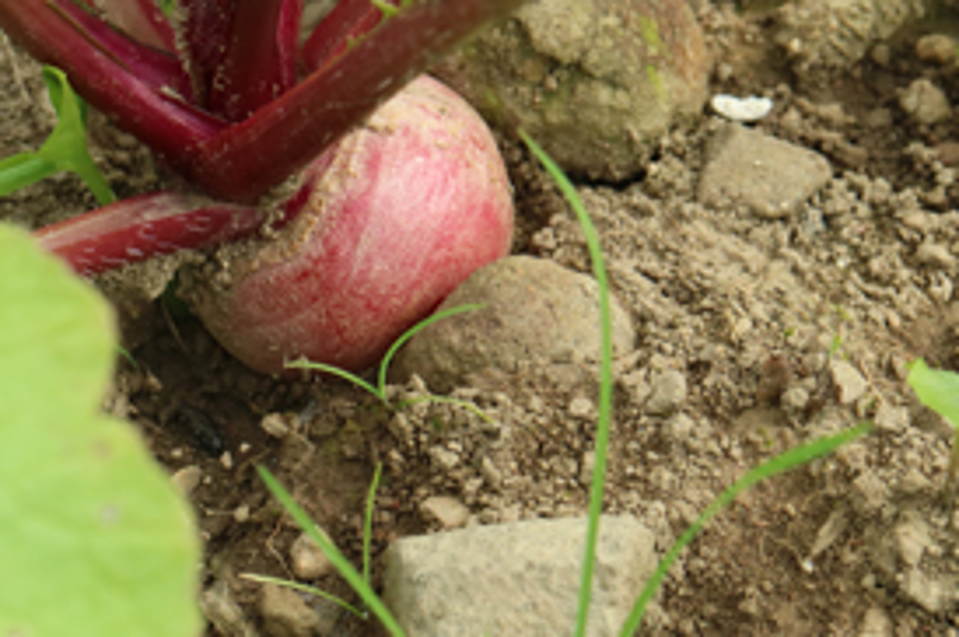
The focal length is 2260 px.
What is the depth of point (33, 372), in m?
0.269
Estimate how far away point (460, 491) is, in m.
0.377
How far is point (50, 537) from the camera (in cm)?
26.2
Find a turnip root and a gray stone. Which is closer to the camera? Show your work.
Turnip root: at (365, 239), depth ≈ 38.9 cm
Gray stone: at (509, 610), depth ≈ 34.8 cm
Depths: 34.8 < 38.9
Closer to the camera: gray stone
